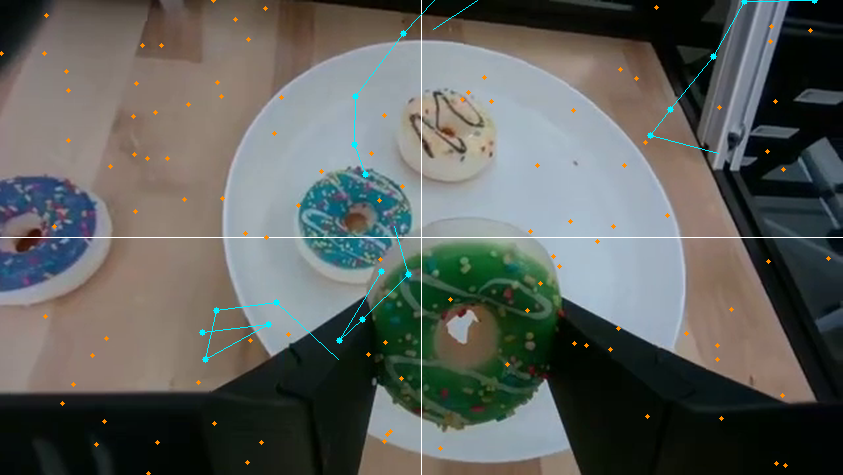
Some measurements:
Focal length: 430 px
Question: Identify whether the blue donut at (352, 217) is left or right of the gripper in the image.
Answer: Left

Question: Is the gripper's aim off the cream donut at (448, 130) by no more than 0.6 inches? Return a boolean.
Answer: False

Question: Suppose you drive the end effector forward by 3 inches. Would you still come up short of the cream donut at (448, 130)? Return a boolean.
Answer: True

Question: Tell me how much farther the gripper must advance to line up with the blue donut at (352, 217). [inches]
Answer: 3 inches

